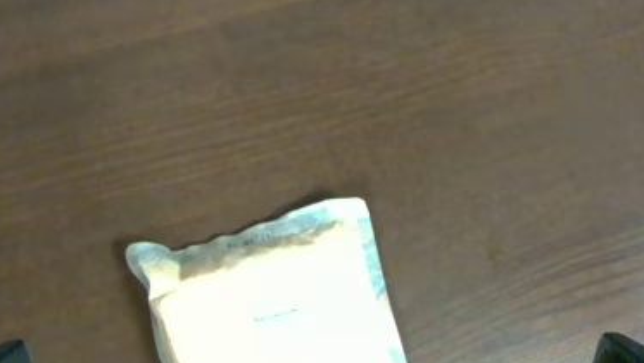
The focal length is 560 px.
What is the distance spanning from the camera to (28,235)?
338 millimetres

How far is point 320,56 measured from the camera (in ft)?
1.310

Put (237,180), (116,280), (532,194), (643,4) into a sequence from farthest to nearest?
(643,4)
(532,194)
(237,180)
(116,280)

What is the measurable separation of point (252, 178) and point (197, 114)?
57mm

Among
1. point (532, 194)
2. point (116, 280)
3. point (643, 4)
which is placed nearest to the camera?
point (116, 280)

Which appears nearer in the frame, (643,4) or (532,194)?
(532,194)

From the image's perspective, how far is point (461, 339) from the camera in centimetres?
36.6

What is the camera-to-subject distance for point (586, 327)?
1.251 ft

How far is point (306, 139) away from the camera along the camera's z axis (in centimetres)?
38.2

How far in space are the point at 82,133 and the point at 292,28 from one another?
0.528ft

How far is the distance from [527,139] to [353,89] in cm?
13.3

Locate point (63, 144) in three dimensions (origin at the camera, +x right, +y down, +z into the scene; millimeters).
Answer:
(-165, -24, 355)

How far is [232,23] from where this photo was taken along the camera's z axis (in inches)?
15.54

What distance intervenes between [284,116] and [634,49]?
29.0 centimetres

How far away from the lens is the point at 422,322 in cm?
36.4

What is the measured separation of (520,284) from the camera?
0.381 metres

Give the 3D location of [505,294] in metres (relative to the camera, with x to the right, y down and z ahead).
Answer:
(0.123, 0.076, 0.378)

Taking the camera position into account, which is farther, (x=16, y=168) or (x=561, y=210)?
(x=561, y=210)

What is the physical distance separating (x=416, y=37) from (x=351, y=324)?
214mm

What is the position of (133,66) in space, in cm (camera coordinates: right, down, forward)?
(-12.7, -7.8, 37.5)

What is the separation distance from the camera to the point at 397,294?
366 millimetres

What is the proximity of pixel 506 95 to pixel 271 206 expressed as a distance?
0.194 meters
